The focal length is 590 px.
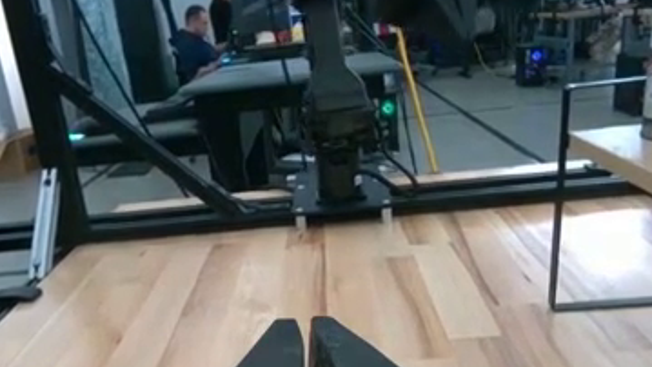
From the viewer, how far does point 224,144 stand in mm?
1248

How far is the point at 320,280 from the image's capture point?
1.946ft

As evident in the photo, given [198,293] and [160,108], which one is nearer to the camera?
[198,293]

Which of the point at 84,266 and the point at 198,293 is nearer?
the point at 198,293

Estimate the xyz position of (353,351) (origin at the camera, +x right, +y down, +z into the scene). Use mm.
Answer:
(4, 25, 87)

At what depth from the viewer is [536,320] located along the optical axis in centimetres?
48.8

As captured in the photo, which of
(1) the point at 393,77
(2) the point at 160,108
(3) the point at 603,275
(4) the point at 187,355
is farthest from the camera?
(2) the point at 160,108

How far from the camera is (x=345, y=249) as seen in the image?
671 millimetres

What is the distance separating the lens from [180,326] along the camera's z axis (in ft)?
1.700

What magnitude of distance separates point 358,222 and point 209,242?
0.191m

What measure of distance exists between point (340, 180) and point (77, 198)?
1.154ft

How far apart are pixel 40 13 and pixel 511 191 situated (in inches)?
24.36

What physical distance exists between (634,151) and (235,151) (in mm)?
943

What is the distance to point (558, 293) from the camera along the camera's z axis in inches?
20.89

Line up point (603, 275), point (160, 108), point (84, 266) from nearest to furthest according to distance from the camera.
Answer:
point (603, 275) < point (84, 266) < point (160, 108)

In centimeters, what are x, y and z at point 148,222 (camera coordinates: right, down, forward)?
(-24.5, 5.3, 78.2)

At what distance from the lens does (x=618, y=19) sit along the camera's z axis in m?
4.823

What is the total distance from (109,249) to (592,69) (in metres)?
4.897

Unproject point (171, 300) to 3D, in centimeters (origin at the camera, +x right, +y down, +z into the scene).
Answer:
(-15.6, 11.8, 57.2)

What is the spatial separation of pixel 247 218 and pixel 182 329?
26.9 cm

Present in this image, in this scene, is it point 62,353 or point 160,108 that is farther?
point 160,108

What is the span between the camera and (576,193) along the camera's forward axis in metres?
0.764

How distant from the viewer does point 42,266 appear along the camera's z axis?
2.186 feet
